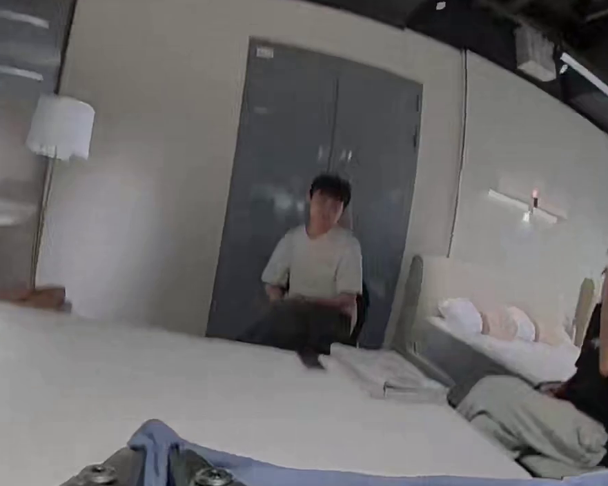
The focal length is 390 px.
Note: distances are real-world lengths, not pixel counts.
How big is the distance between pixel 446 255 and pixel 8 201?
330.4 cm

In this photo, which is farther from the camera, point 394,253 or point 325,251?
point 394,253

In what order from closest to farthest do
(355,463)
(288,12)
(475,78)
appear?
1. (355,463)
2. (288,12)
3. (475,78)

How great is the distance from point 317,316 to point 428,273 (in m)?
1.641

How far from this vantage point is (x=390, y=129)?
3112 millimetres

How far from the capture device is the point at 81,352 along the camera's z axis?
875 mm

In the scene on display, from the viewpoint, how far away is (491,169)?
11.046 ft

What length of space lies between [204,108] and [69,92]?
104.1 centimetres

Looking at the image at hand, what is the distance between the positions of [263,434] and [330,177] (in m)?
1.501

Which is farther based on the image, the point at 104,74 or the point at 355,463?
the point at 104,74

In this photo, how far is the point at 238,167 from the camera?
2.824 meters

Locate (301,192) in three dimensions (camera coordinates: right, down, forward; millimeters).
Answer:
(-7, -373, 2952)

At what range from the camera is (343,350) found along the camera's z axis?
1361mm

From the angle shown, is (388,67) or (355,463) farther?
(388,67)

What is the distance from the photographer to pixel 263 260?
2908 mm

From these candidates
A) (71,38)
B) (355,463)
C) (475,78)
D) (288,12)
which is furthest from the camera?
(475,78)

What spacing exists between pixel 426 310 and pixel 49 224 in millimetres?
2933

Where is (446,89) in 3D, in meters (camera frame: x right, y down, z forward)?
(1.313, -1.308, 3.229)

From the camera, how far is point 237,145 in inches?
110.73

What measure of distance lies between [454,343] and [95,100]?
303.2cm

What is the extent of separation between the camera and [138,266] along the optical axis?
8.674ft

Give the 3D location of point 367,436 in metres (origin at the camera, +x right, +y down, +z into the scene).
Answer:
(0.168, 0.424, 0.827)

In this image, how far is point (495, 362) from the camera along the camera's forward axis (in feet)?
6.841
